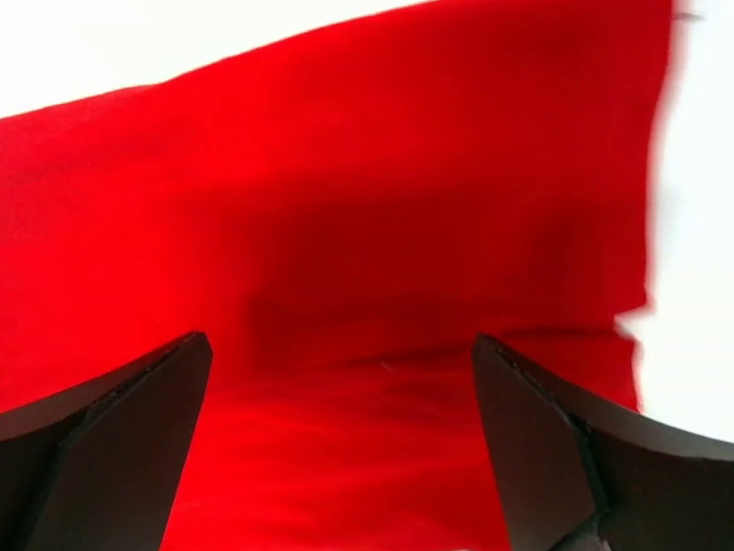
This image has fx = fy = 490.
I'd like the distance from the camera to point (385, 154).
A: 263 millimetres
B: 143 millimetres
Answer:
B
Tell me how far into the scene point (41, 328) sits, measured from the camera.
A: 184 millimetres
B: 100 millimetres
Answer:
A
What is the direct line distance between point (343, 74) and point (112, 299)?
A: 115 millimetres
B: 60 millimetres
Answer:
A
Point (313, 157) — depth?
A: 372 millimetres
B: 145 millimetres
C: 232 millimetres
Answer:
B
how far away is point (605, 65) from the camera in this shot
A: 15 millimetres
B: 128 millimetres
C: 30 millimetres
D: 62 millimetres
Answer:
B
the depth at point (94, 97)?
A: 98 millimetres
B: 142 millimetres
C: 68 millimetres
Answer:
B
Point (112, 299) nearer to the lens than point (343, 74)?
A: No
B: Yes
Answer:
A
